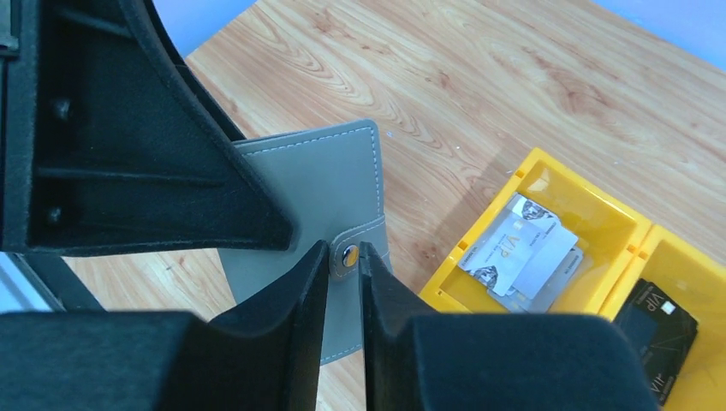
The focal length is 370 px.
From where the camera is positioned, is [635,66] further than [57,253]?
Yes

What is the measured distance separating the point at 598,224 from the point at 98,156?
0.394 meters

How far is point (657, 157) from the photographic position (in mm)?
422

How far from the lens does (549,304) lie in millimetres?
361

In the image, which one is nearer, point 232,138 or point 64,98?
point 64,98

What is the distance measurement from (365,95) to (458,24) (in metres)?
0.169

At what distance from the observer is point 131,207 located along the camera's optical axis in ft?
0.378

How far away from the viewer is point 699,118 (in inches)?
17.24

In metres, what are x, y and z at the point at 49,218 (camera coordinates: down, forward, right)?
(0.004, 0.100, -0.085)

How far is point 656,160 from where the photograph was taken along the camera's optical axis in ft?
1.382

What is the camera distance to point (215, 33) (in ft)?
1.701

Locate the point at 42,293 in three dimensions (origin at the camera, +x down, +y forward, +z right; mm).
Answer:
(98, 398, -346)

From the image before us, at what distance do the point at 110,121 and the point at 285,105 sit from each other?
0.372 meters

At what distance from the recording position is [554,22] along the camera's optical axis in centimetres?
49.4

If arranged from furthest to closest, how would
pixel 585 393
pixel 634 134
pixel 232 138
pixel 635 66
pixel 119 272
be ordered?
pixel 635 66 → pixel 634 134 → pixel 119 272 → pixel 232 138 → pixel 585 393

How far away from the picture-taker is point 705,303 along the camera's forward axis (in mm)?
335

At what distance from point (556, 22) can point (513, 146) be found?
8.12 inches

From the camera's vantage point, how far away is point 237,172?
124 mm

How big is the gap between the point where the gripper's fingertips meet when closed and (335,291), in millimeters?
20

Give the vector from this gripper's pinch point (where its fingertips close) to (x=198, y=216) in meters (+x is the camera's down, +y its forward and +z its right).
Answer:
(-0.015, -0.025, -0.049)

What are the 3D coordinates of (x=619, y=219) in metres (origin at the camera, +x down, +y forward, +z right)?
(0.015, 0.328, 0.234)

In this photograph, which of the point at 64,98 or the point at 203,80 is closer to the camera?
the point at 64,98

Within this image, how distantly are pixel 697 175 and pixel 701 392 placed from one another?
24.0 cm

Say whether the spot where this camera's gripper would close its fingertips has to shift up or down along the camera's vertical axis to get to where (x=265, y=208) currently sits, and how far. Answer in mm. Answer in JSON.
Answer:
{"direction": "up", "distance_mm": 18}

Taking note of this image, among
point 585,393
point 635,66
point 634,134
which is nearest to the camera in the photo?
point 585,393

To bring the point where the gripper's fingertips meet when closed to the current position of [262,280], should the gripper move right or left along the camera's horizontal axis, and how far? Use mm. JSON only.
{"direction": "left", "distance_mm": 34}

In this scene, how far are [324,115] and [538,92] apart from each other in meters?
0.267
